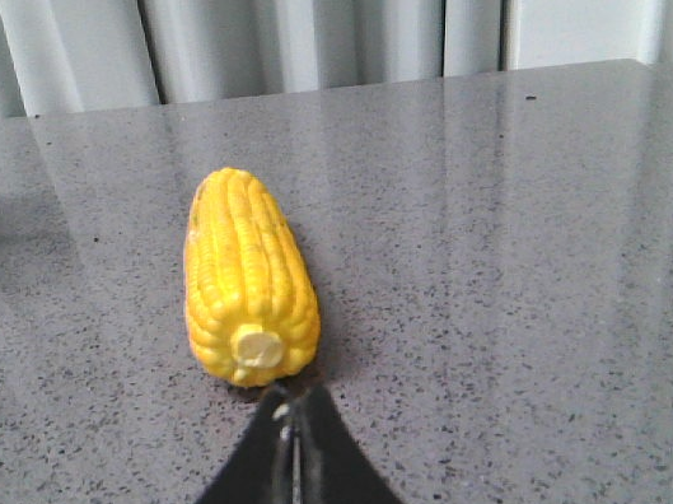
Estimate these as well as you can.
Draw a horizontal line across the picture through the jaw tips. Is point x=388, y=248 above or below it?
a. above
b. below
a
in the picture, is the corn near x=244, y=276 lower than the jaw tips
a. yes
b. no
b
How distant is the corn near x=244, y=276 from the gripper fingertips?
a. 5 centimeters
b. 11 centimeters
b
